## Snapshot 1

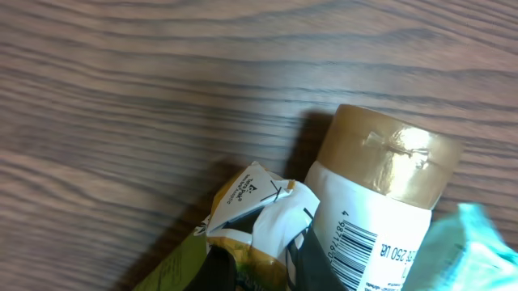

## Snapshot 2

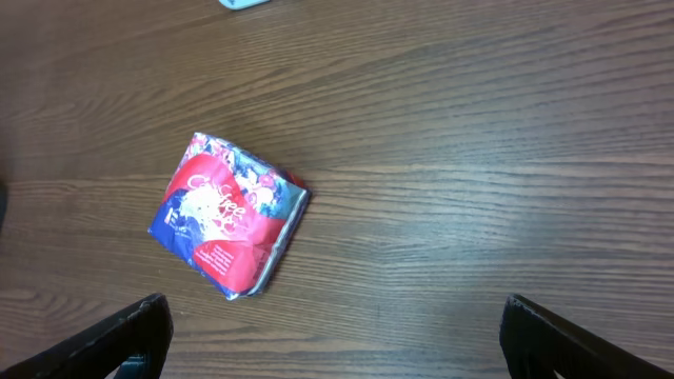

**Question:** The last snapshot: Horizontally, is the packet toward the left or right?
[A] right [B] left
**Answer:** [B] left

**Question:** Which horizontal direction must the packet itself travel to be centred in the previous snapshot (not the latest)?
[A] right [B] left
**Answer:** [B] left

